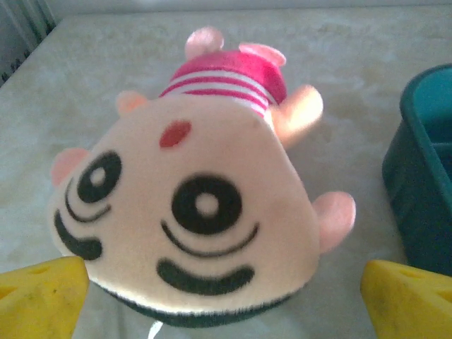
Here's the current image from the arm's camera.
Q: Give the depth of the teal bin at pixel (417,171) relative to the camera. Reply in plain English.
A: 5.4 inches or so.
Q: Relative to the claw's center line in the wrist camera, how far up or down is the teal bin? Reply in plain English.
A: Move 0.5 inches up.
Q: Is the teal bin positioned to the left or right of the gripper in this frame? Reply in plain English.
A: Right, judging by the image.
